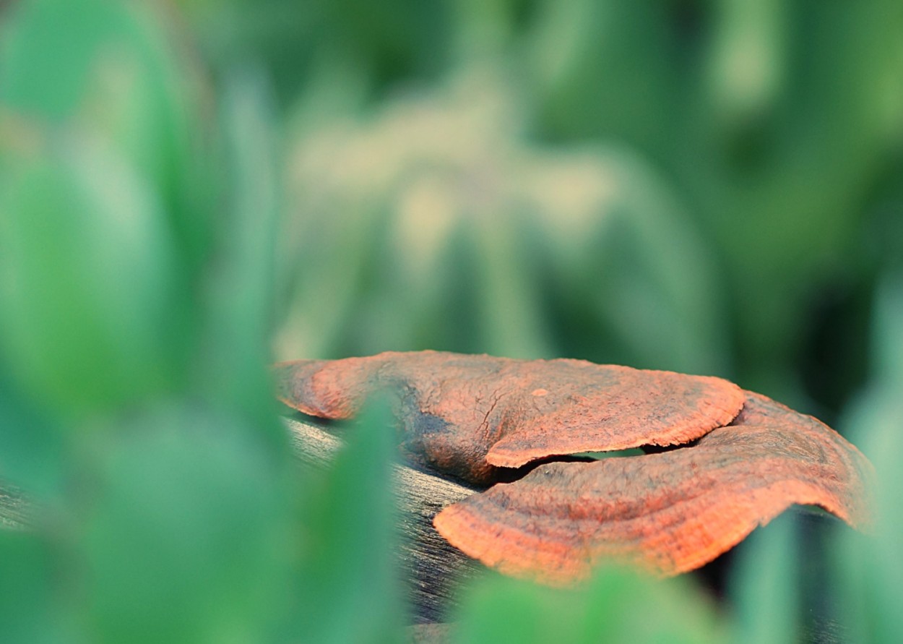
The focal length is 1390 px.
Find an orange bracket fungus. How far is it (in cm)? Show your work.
Position in the image: (592, 496)
Opposite edges: (280, 397), (867, 496)
Size in the image = sqrt((867 - 280)**2 + (496 - 397)**2) = 595 px
True size ~ 7.5 cm
Depth = focal length * true size / size in the image = 1390 * 7.5 / 595 = 17.5 cm
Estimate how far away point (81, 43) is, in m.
0.132
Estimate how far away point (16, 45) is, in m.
0.132
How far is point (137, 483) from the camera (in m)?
0.096
